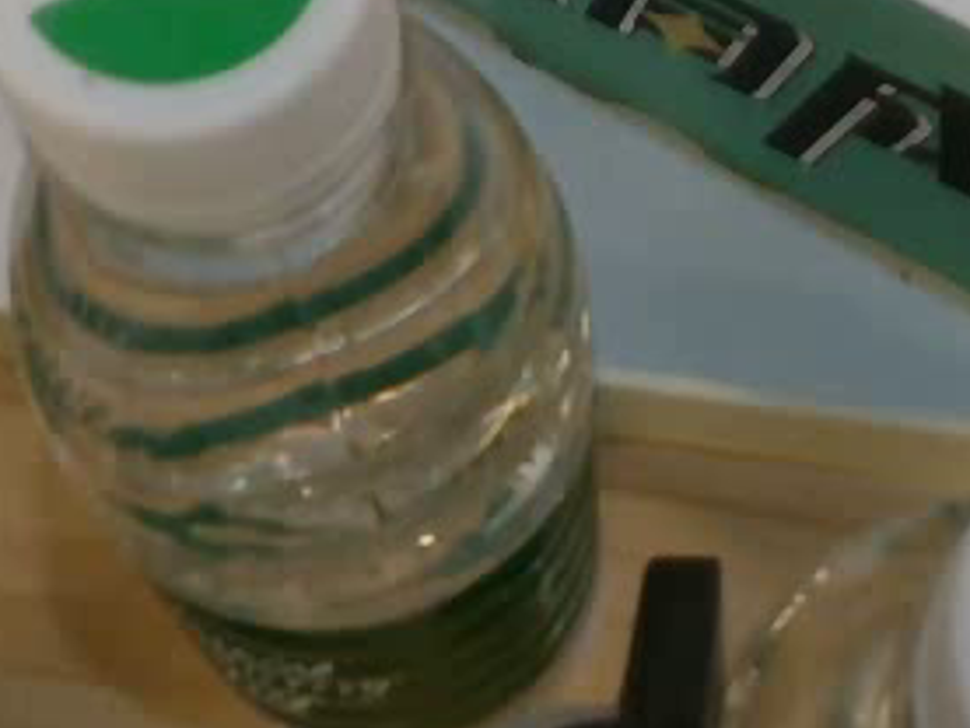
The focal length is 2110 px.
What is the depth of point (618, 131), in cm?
36.5
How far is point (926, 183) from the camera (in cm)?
32.4
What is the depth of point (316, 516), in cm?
20.6
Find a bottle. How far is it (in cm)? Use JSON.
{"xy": [299, 292], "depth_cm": 17.9}
